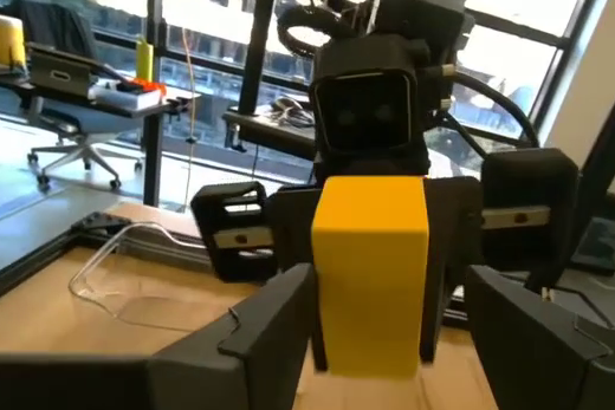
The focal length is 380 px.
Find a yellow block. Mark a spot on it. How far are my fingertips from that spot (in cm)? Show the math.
Where the fingertips would meet: pixel (390, 283), depth ≈ 11.0 cm
Yellow block: pixel (370, 230), depth ≈ 10.2 cm
Ahead = object depth − fingertip depth = 10.2 − 11.0 = -0.8 cm
Right of the fingertips ≈ -0.6 cm
Down from the fingertips ≈ -1.5 cm
Straight-line distance = √(ahead² + right² + down²) = √((-0.8)² + (-0.6)² + (-1.5)²) = 1.8 cm
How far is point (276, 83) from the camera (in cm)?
297.7
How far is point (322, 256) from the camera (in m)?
0.106
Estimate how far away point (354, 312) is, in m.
0.116
